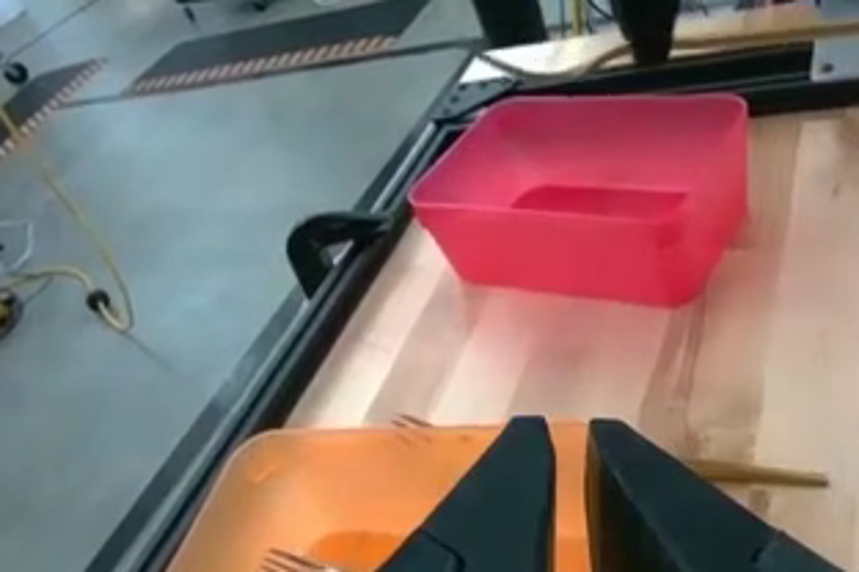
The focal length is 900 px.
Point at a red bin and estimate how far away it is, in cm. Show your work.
Pixel: (640, 163)
Endpoints: (411, 199), (744, 199)
Size in pixels = 744 - 411 = 333 px
True size ≈ 20.2 cm
Distance from the camera = focal length * true size / size in pixels = 900 * 20.2 / 333 = 54.6 cm
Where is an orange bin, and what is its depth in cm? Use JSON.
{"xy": [323, 493], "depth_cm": 43.4}
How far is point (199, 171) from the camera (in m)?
3.129
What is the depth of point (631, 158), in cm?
58.6
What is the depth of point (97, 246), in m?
2.914
